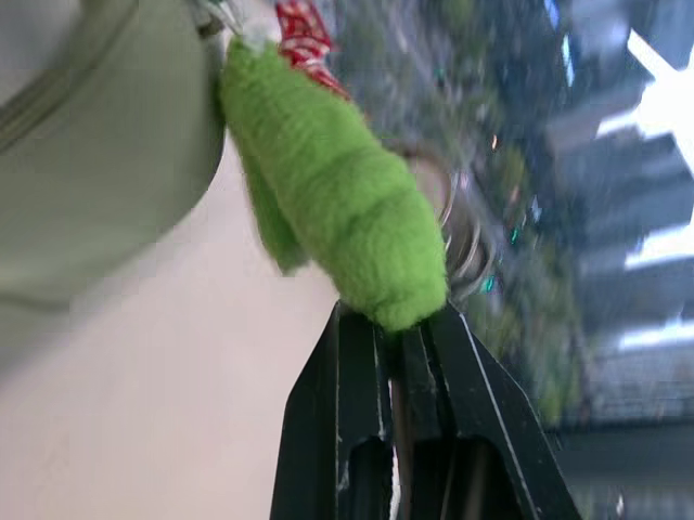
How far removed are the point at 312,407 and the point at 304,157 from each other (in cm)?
4.5

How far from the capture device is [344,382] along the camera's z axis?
0.207ft

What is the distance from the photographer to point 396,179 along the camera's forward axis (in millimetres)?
76

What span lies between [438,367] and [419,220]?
0.079 feet

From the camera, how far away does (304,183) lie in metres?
0.079

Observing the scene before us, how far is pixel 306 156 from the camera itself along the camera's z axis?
0.268 ft

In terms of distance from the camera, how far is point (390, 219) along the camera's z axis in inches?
2.79

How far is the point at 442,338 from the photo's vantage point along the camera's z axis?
6.7 centimetres

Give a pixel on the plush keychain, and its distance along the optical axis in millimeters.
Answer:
(347, 206), 73 millimeters

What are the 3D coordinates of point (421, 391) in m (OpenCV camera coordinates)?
(0.012, 0.020, 0.064)

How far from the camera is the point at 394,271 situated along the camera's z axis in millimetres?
69

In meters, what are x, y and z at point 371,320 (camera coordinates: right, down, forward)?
(0.005, 0.010, 0.070)

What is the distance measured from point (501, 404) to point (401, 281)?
0.023 m

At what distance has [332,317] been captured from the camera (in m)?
0.071
